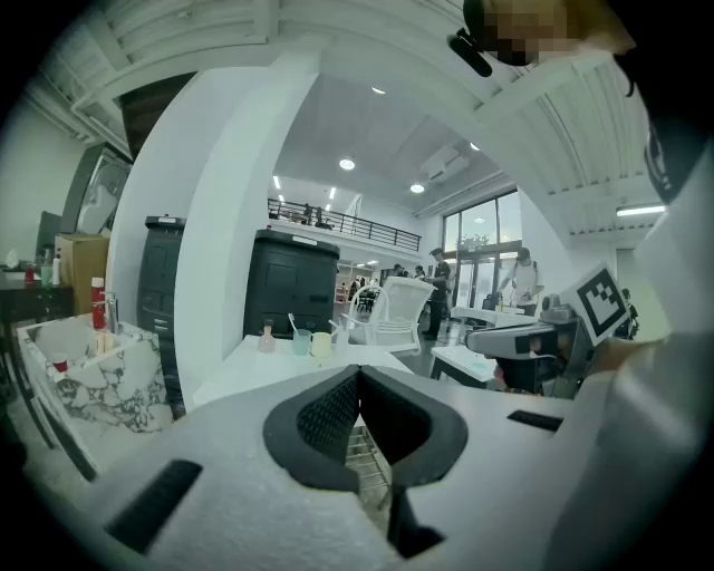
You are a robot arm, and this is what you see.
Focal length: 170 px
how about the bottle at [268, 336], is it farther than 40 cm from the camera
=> Yes.
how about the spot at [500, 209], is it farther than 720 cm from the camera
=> No.
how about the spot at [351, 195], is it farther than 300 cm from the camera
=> Yes.
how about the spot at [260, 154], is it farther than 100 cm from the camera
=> No.
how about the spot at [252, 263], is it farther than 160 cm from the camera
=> No.
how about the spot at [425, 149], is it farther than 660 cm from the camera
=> No.
